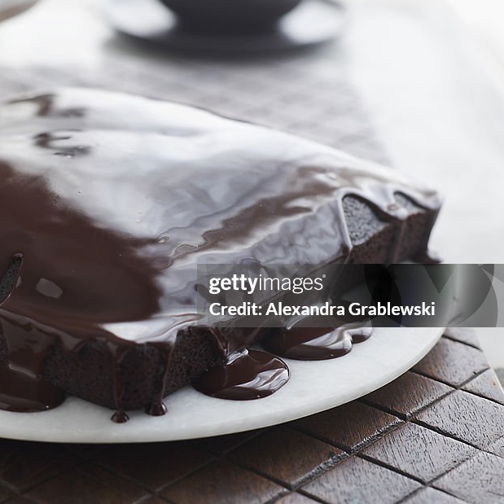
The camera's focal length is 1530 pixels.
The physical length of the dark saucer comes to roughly 156 mm.
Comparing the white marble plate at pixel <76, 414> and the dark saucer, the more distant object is the dark saucer.
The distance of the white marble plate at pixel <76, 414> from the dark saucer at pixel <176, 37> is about 445 mm.
